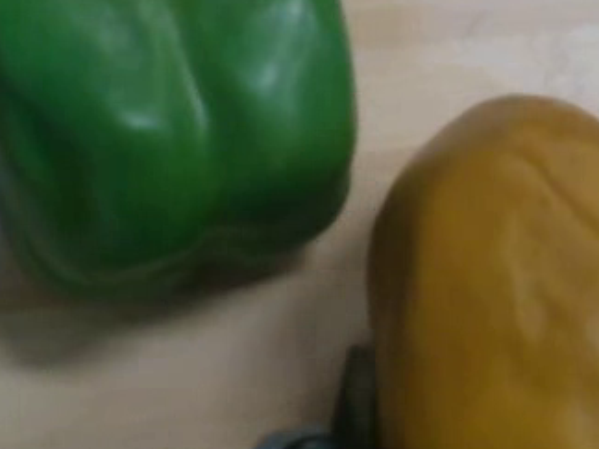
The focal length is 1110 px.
Query: How far is the green bell pepper at pixel column 141, row 28 from where the picture was taken in inches? Answer in a sentence. (Use "missing" if it's out of view.)
Result: The camera is 6.5 inches from the green bell pepper at pixel column 141, row 28.
Query: In this picture, how far from the camera is the yellow-brown potato at pixel column 548, row 322 in inches? Answer in a sentence. (Use "missing" if it's out of view.)
Result: The yellow-brown potato at pixel column 548, row 322 sits about 5.6 inches away.
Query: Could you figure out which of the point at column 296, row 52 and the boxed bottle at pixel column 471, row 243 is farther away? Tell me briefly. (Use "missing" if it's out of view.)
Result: missing
